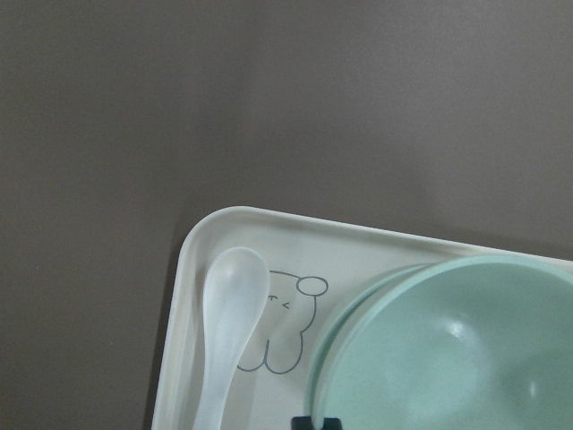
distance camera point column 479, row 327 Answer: 206 millimetres, roughly.
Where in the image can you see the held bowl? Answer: column 466, row 359
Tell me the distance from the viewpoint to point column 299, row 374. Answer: Point column 299, row 374 sits about 256 millimetres away.
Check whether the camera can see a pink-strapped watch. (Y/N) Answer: N
